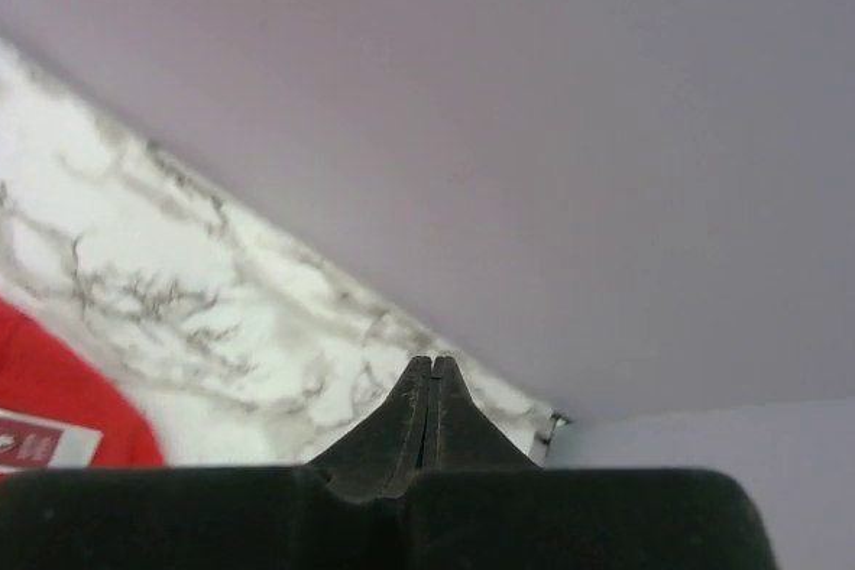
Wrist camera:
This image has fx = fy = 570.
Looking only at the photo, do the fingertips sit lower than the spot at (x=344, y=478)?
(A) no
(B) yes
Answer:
A
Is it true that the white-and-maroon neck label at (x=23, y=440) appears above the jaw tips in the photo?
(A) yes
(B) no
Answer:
B
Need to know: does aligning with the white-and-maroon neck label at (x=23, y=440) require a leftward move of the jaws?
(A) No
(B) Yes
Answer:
B
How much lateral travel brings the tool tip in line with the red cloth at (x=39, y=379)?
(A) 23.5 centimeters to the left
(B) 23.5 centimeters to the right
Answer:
A
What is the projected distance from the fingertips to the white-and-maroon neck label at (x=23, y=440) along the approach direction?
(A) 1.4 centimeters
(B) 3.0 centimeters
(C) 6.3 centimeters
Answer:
C
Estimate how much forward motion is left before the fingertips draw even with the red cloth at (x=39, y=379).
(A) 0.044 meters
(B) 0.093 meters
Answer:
B
